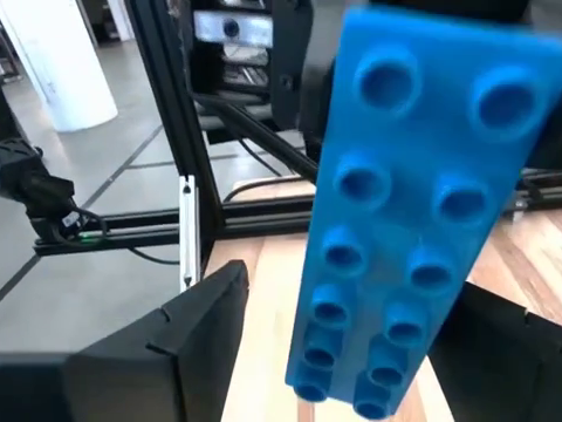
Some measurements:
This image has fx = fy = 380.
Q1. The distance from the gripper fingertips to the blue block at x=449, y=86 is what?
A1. The blue block at x=449, y=86 lies roughly 70 millimeters from the fingertips.

